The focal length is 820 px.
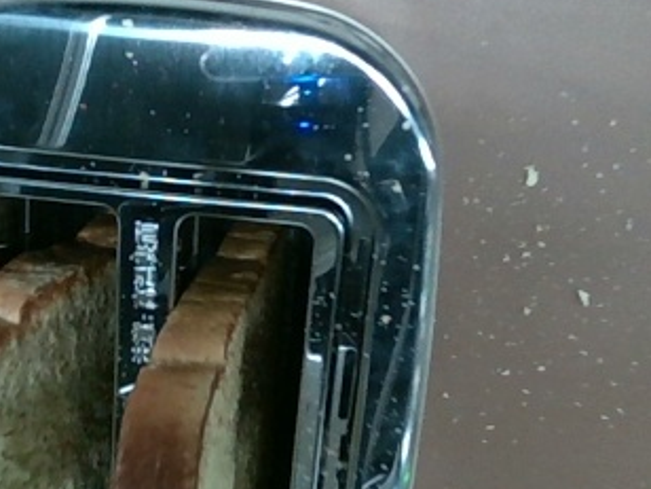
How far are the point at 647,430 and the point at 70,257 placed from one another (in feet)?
1.040

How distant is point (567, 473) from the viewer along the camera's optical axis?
1.424ft

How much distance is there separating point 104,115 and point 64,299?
0.057 m

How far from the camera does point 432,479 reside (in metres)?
0.436

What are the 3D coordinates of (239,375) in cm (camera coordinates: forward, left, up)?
(21.4, 2.3, -3.4)

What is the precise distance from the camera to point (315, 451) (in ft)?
0.751

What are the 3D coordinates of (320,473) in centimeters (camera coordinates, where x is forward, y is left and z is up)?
(23.1, 0.2, -6.3)

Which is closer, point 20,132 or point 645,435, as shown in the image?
point 20,132

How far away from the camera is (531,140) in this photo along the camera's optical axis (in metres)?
0.386

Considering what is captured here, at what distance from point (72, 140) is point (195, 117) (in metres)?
0.032

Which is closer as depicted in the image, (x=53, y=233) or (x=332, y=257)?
(x=332, y=257)

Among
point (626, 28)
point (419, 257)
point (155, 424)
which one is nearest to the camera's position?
point (155, 424)

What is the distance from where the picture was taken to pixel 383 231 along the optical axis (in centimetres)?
21.1

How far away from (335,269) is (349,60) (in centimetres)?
5.4

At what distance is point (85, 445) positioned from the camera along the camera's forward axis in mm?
254

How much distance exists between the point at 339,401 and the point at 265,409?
0.094ft

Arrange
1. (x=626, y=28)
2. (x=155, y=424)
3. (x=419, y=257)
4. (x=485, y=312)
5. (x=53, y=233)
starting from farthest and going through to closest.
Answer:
(x=485, y=312), (x=626, y=28), (x=53, y=233), (x=419, y=257), (x=155, y=424)

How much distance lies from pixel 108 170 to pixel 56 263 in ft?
0.130

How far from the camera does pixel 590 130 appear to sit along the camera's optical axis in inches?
15.15

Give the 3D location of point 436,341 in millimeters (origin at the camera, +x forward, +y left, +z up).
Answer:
(415, -54, -48)

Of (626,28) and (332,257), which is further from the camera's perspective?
(626,28)

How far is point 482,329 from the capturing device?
41.3cm

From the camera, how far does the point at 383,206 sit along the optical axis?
209mm
